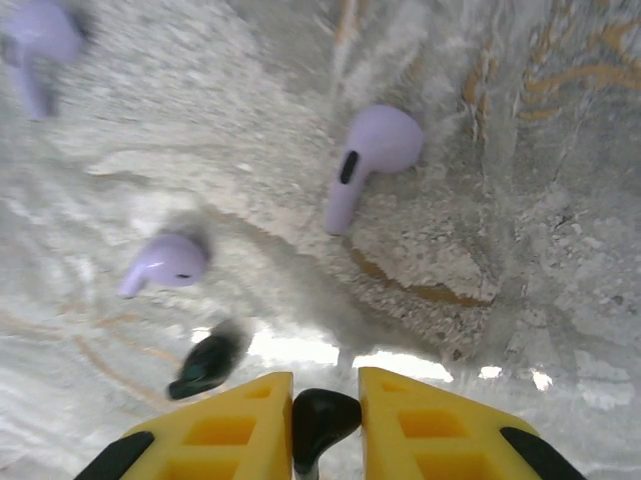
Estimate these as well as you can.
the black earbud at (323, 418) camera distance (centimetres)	8.7
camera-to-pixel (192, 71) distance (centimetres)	10.2
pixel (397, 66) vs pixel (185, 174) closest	pixel (397, 66)
